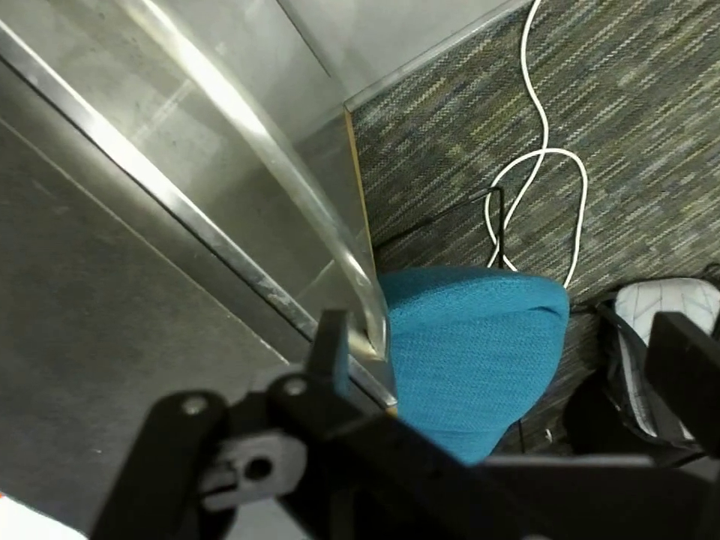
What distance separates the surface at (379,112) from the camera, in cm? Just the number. 125.1
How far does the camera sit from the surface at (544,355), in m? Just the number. 1.220
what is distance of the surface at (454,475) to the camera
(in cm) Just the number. 8.2
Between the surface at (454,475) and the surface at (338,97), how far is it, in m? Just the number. 1.077
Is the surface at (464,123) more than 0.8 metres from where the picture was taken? Yep
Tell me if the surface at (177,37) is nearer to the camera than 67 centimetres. Yep
